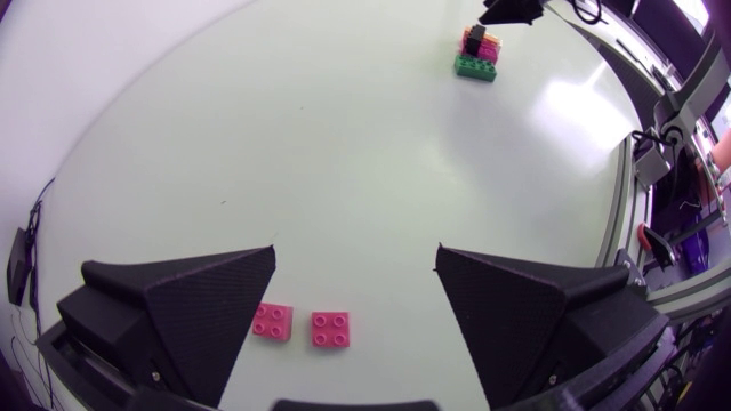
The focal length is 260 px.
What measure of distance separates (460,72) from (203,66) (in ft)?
1.48

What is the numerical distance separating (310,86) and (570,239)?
401mm

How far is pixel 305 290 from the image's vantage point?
226 mm

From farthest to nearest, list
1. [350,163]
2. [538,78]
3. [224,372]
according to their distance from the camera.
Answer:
[538,78]
[350,163]
[224,372]

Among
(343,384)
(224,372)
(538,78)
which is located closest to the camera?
(224,372)

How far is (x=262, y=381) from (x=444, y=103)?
0.39 metres

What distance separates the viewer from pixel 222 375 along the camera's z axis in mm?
60

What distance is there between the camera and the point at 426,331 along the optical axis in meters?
0.20

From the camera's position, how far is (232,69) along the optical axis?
380mm

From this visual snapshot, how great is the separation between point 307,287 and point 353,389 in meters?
0.11

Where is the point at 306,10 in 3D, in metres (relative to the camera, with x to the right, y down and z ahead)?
(-0.100, -0.376, 0.461)

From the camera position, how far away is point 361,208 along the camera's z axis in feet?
0.85

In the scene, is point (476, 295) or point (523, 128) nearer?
point (476, 295)

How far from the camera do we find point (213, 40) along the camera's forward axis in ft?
1.45

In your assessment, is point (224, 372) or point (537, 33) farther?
point (537, 33)

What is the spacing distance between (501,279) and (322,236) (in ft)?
0.67

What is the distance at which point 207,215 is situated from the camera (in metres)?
0.26

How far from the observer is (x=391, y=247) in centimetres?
24.1

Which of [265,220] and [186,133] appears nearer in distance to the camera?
[265,220]

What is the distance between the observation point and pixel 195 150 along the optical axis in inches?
12.04

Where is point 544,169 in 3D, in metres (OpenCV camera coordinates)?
(0.249, -0.021, 0.271)

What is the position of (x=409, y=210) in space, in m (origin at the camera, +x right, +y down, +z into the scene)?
(0.057, 0.025, 0.257)

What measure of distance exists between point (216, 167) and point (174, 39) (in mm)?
451
